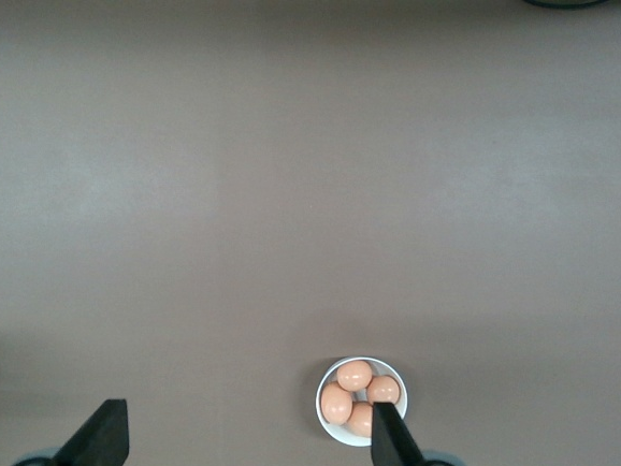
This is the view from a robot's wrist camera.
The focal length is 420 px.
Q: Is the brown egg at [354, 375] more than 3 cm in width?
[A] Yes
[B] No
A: [A] Yes
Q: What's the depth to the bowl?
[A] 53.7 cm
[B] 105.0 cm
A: [A] 53.7 cm
